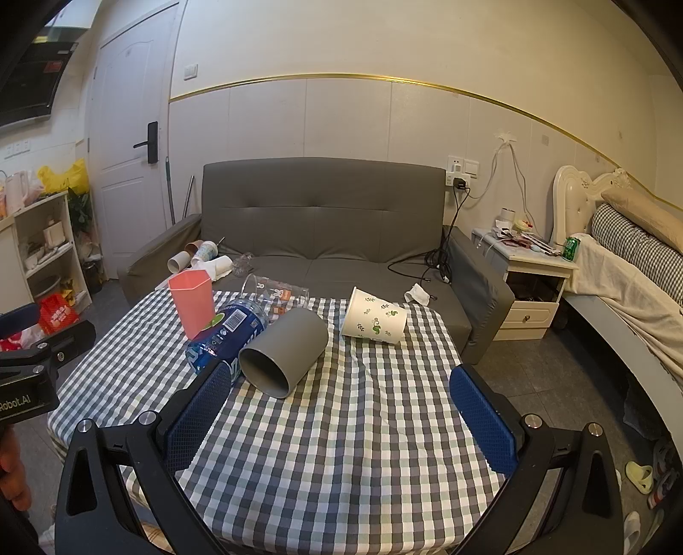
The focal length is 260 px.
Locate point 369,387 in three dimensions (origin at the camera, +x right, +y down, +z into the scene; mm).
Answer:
(33, 119, 294)

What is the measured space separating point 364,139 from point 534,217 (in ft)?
3.41

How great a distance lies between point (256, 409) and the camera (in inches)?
10.26

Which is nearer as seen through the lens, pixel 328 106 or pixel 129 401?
pixel 129 401

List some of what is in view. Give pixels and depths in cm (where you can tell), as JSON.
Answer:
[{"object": "blue cup", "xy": [229, 337], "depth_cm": 27.9}, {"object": "white leaf-print paper cup", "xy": [376, 318], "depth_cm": 34.6}, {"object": "nightstand", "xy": [529, 273]}, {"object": "clear glass", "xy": [273, 294]}, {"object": "grey cup", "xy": [284, 352], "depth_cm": 26.3}]

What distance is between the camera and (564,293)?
101.5 centimetres

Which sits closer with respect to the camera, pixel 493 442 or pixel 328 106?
pixel 493 442

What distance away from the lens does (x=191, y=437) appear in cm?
6.5

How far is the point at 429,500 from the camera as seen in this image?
0.561ft

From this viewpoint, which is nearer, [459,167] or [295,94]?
[295,94]

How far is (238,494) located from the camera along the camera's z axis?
168 millimetres

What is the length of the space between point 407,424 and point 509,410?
0.716 feet

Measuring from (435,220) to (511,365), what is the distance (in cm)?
75.6

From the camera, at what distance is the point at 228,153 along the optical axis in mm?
1120

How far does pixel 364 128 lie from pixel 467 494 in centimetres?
127.8

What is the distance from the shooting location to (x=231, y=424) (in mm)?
237

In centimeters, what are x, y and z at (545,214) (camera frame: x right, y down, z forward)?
(118.3, -41.9, 115.3)

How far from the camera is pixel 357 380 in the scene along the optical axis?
0.31m
